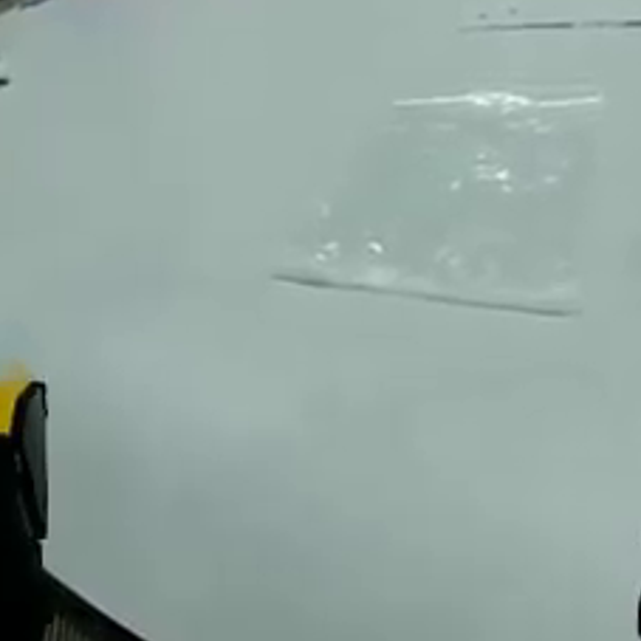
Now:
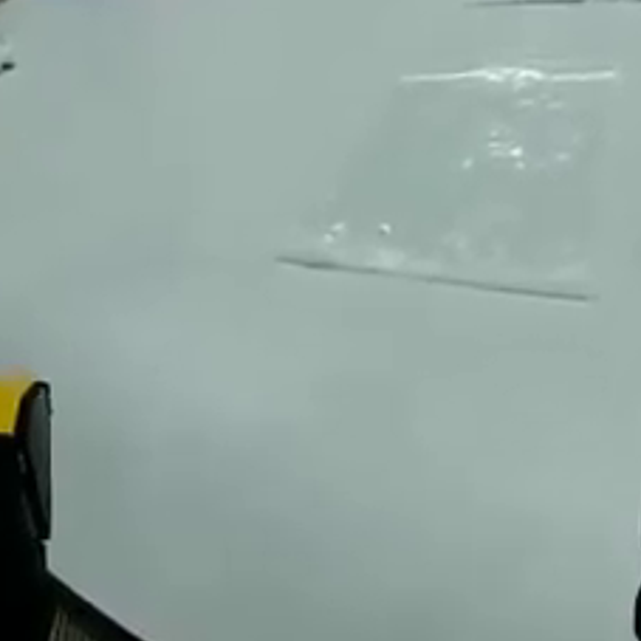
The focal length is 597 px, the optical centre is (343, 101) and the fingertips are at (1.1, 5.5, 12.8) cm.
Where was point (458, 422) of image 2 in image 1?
[451, 433]
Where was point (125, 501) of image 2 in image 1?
[121, 509]
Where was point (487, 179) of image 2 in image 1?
[475, 200]
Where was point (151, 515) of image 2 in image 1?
[146, 523]
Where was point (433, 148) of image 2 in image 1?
[423, 169]
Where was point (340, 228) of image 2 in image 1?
[333, 247]
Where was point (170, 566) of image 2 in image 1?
[166, 572]
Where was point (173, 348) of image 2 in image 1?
[167, 362]
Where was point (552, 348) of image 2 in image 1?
[542, 362]
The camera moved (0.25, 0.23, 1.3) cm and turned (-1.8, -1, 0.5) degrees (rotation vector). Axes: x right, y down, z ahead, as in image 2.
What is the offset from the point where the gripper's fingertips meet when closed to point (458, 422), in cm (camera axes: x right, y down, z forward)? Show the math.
Same point in image 1: (451, 433)
Lens distortion: too large to triangulate
Estimated depth: about 21.1 cm
Right of the camera: about 4.6 cm
Down from the camera: about 12.9 cm
Offset = (right, down, depth) - fingertips = (4.6, 12.9, 21.1) - (1.1, 5.5, 12.8) = (3.5, 7.4, 8.3) cm
Is that point where the fingertips would close? no
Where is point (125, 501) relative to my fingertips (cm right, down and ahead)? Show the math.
Same point in image 1: (121, 509)
Lens distortion: too large to triangulate
Estimated depth: about 20.2 cm
Right of the camera: about -9.4 cm
Down from the camera: about 17.3 cm
Offset = (right, down, depth) - fingertips = (-9.4, 17.3, 20.2) - (1.1, 5.5, 12.8) = (-10.5, 11.8, 7.4) cm
Is that point where the fingertips would close? no
